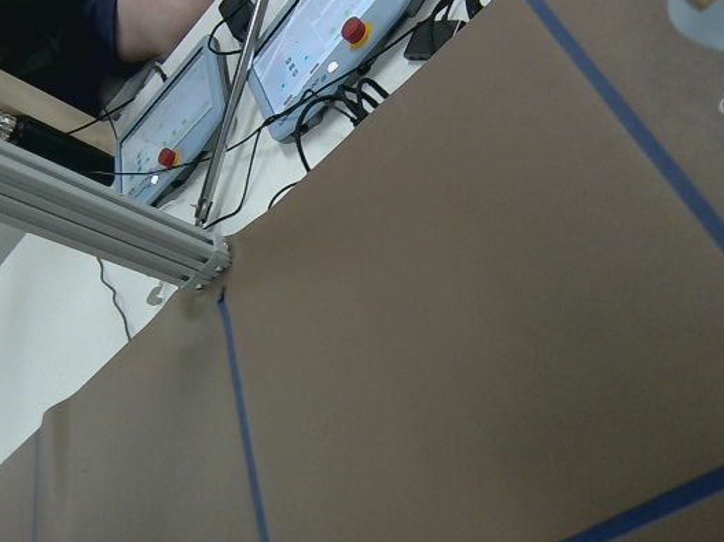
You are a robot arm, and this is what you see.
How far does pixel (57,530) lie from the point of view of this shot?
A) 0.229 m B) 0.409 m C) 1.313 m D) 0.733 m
D)
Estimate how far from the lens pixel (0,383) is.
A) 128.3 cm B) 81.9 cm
A)
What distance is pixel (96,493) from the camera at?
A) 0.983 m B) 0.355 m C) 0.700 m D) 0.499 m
C)
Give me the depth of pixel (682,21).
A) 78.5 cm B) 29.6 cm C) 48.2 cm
B)
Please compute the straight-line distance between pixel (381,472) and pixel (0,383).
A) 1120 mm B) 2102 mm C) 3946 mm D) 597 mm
A)
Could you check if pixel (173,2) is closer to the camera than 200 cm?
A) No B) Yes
B)
